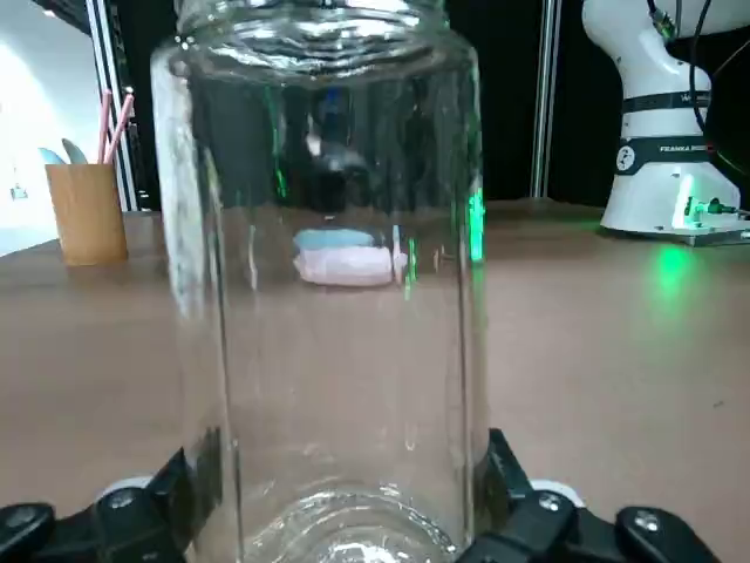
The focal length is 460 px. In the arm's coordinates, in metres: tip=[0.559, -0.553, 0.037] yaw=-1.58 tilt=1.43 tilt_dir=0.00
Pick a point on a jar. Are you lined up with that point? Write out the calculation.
Jar: at (319, 135)
Where the gripper would land, going straight down: (358, 529)
Gap right in the picture ≈ 0.001 m
Gap up in the picture ≈ -0.041 m (measured parallel to the ground, though from here the point appears above the landing spot)
Picture right, in the arm's axes = (cos(yaw), sin(yaw)) = (cos(-1.58), sin(-1.58)) = (-0.009, -1.000)
Picture up, in the arm's axes = (-sin(yaw), cos(yaw)) = (1.000, -0.009)
Move = gap right × picture right + gap up × picture up = 0.001 × (-0.009, -1.000) + (-0.041) × (1.000, -0.009) = (-0.041, -0.001) m
New position = tip + move = (0.559, -0.553) + (-0.041, -0.001) = (0.518, -0.554) m
Length of the move = √((-0.041)² + (-0.001)²) = 0.041 m
Lined up (within 0.02 m)? 0.041 ≥ 0.02, so no
